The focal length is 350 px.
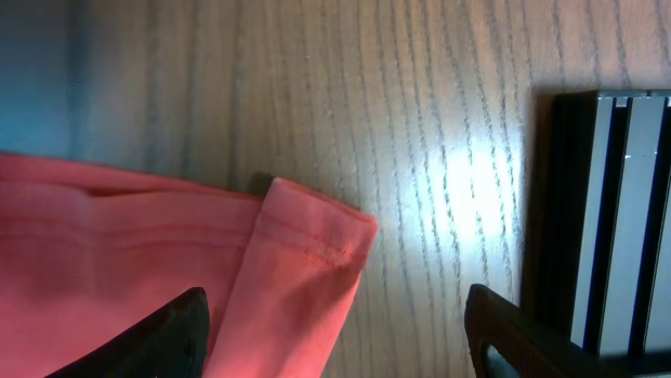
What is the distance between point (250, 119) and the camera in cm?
12.3

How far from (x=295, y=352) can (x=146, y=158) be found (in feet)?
0.289

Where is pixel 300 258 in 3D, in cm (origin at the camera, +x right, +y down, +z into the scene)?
(-1.3, 2.5, 12.6)

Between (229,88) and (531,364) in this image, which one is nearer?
(531,364)

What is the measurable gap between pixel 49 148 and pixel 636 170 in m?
0.204

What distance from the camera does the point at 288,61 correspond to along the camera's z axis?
0.397 ft

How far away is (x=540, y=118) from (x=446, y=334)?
96mm

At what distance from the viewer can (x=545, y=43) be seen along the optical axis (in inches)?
5.19

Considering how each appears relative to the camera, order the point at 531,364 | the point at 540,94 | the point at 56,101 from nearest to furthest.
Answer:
the point at 531,364, the point at 56,101, the point at 540,94

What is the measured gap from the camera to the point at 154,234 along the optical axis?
12.5 cm

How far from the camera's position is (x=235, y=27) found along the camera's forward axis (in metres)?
0.117

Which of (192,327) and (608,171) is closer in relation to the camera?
(192,327)

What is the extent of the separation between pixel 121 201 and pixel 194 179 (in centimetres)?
2.6

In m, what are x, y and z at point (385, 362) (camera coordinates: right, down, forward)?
(0.021, 0.073, 0.147)

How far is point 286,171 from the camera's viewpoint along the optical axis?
12.8 centimetres

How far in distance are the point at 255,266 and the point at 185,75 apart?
0.232ft

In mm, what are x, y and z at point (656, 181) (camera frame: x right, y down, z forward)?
(117, -3, 128)

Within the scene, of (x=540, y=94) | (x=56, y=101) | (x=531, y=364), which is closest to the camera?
(x=531, y=364)

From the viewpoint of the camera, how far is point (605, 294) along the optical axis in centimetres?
13.2

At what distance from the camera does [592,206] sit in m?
0.125

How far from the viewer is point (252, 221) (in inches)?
5.01

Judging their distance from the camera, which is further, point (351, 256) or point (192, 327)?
point (351, 256)
